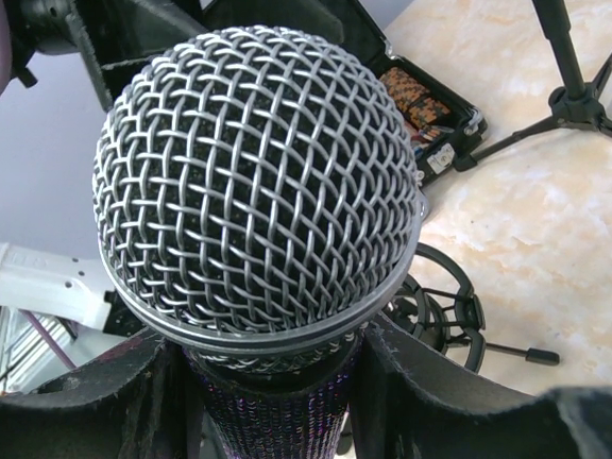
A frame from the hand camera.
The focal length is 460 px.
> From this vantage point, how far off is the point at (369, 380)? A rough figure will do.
~102mm
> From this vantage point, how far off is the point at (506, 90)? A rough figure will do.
~522mm
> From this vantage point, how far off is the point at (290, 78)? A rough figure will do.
~67mm
